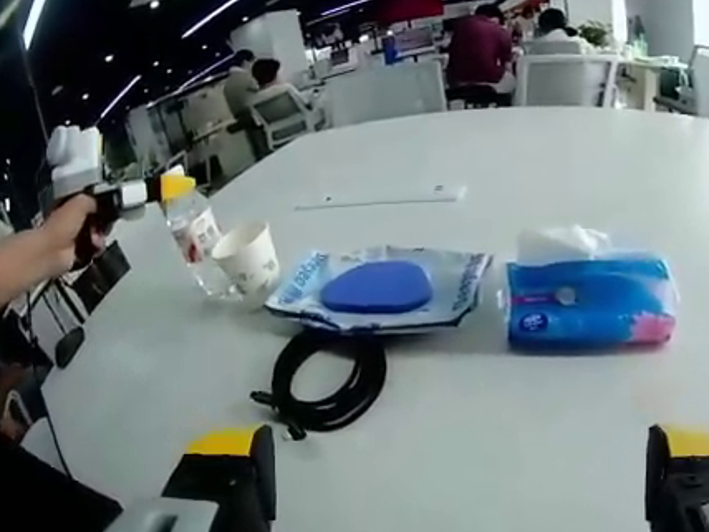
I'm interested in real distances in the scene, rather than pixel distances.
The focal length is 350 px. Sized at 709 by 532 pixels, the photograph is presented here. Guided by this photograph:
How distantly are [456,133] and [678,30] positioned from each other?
12.986 ft

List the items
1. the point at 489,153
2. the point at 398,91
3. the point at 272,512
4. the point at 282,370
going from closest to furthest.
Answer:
the point at 272,512 < the point at 282,370 < the point at 489,153 < the point at 398,91

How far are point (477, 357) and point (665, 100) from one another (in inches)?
114.79

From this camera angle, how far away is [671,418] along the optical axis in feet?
0.506

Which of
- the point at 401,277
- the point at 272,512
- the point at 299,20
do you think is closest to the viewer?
the point at 272,512

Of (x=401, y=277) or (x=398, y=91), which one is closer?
(x=401, y=277)

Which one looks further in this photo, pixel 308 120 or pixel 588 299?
pixel 308 120

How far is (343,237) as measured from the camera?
50.2 centimetres

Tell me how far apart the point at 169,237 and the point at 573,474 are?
0.903 meters

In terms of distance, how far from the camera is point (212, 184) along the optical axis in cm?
427.4

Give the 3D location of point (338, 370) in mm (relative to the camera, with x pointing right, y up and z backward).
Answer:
(-17, -92, -305)

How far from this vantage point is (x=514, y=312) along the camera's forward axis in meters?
0.254

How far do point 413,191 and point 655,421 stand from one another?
482mm

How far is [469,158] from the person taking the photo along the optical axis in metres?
0.634

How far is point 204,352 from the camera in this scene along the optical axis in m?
0.390

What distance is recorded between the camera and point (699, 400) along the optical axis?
15.0 cm

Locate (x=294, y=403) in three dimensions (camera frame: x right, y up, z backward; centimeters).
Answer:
(-5.6, -11.3, -27.7)

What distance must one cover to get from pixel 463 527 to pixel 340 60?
12.934 ft

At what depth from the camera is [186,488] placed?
0.234 ft

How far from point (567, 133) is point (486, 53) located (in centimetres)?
169.5

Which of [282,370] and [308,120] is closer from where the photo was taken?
[282,370]

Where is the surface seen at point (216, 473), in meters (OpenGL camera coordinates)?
(-0.041, -0.054, -0.078)

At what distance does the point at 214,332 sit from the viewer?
416mm
